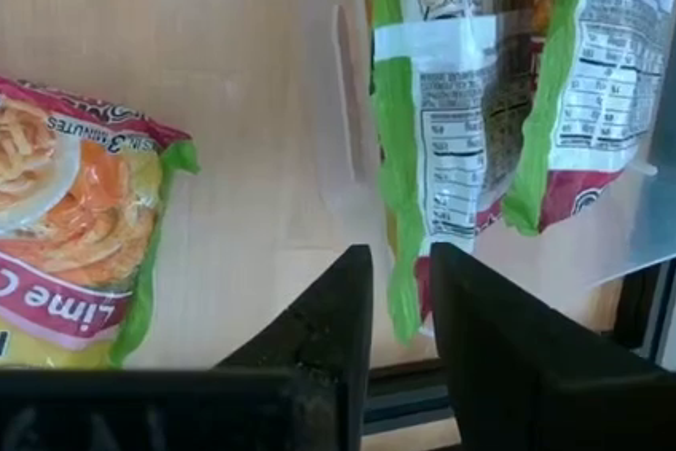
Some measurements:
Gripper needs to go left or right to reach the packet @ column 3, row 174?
Left

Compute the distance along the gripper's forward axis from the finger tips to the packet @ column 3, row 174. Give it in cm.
3.8 cm

